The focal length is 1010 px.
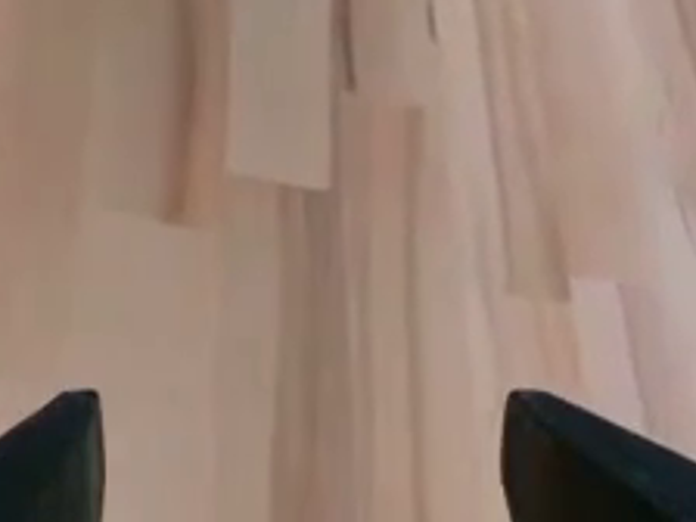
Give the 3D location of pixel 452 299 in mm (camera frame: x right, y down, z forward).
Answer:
(37, 14, 379)

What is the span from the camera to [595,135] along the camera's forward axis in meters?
0.450

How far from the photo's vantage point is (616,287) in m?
0.411

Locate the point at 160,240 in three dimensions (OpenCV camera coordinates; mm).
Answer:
(-66, -7, 345)

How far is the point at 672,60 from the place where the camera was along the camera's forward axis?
1.621 feet

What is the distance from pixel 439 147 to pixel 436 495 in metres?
0.145

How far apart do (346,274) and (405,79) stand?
103mm

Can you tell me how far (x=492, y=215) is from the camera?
1.331ft

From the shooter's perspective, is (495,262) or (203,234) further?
(495,262)

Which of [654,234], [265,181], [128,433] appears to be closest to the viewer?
[128,433]

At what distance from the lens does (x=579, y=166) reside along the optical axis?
43.6 cm

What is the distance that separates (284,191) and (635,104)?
18.3 cm

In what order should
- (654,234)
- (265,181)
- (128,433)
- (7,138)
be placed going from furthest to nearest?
1. (654,234)
2. (265,181)
3. (7,138)
4. (128,433)

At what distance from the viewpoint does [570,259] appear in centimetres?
40.9

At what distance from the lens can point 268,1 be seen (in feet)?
1.379

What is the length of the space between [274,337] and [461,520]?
0.280 feet

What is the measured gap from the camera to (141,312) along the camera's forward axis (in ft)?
1.080

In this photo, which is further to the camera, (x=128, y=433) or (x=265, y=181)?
(x=265, y=181)

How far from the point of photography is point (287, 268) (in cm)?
35.9

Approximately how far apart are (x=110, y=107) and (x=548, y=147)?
0.606 ft

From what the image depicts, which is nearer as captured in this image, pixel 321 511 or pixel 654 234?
pixel 321 511

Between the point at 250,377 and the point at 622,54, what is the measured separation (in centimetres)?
25.6

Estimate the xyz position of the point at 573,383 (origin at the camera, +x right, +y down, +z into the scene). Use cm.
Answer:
(8.0, 4.5, 38.0)
